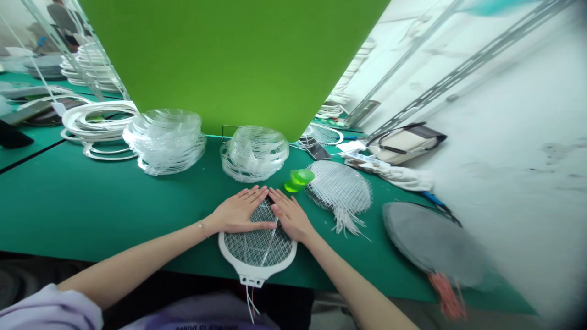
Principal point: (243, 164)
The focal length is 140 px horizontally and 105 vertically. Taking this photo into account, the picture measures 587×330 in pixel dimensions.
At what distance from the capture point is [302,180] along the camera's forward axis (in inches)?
14.75

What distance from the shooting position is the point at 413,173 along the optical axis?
50.6cm

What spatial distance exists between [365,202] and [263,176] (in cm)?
30.3

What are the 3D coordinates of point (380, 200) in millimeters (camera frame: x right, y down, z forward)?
(421, 147, 441)

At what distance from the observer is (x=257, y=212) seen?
355 millimetres

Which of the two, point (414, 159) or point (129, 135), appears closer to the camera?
point (129, 135)

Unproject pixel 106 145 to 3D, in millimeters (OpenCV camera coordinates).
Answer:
(-471, -88, 488)

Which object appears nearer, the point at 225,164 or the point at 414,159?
the point at 225,164

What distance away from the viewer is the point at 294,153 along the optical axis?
601 millimetres

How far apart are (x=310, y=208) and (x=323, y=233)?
7.6 cm

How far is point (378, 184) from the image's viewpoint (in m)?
0.513

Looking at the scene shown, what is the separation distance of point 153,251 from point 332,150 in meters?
0.702

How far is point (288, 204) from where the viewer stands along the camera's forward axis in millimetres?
354

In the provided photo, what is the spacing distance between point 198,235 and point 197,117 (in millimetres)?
411

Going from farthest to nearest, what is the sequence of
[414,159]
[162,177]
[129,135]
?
[414,159] → [162,177] → [129,135]

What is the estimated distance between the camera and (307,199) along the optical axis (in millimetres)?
414

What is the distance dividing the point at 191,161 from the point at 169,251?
0.954 feet

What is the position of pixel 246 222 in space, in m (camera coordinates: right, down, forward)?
(0.004, 0.156, 0.291)

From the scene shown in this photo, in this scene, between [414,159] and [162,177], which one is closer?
[162,177]

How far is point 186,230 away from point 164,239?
0.119 feet

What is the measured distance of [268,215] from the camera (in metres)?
0.353

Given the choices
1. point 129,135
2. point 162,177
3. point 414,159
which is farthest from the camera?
point 414,159

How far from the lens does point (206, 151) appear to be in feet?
1.660
